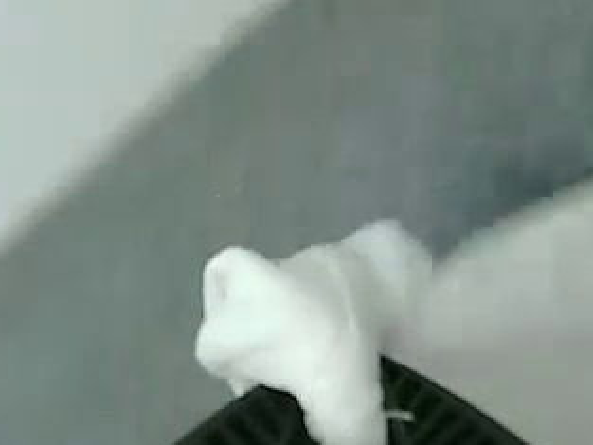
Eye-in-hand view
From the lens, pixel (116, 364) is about 38.8 centimetres away.
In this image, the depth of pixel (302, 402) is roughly 12.1 centimetres.
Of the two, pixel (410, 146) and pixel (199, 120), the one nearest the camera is pixel (410, 146).
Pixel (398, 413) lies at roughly 11.6 centimetres from the camera.
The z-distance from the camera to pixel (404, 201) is 36.6 centimetres.
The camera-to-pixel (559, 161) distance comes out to 34.3 centimetres.
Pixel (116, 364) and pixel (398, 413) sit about 28.9 centimetres from each other.
